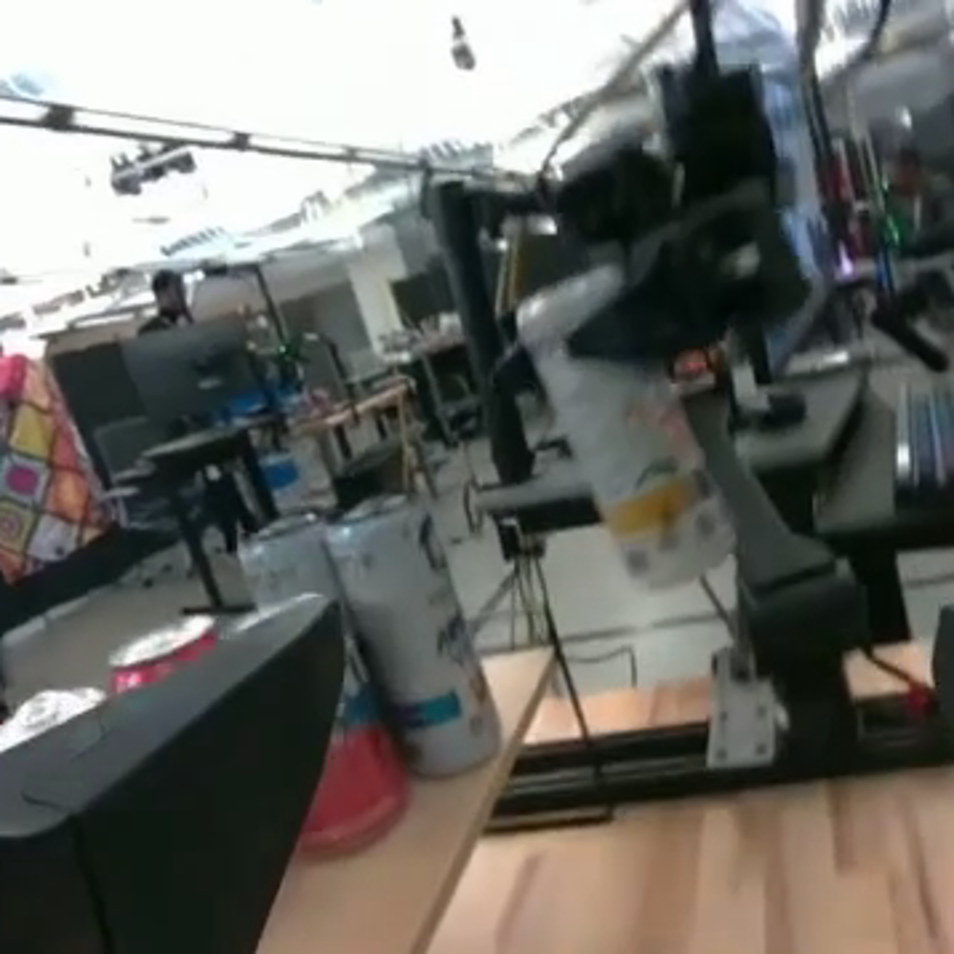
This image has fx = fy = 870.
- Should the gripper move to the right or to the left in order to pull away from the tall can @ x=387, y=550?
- right
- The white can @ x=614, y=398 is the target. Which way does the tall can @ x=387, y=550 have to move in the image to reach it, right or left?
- right
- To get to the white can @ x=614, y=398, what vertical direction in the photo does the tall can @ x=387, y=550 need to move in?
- up
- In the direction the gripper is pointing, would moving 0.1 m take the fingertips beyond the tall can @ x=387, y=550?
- no
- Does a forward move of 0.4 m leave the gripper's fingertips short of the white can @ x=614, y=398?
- no
